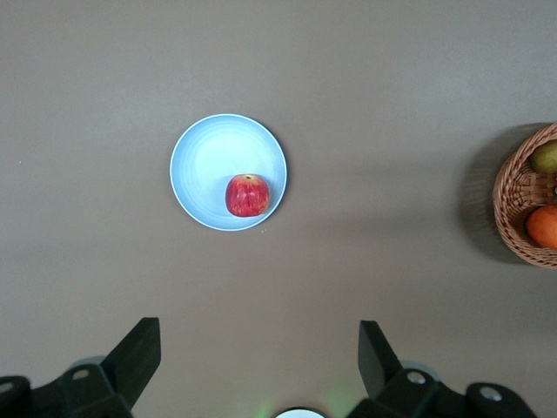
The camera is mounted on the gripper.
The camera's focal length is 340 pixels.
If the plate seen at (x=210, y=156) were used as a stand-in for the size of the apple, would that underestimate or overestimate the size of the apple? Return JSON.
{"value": "overestimate"}
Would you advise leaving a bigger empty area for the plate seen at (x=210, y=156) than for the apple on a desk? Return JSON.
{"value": "yes"}
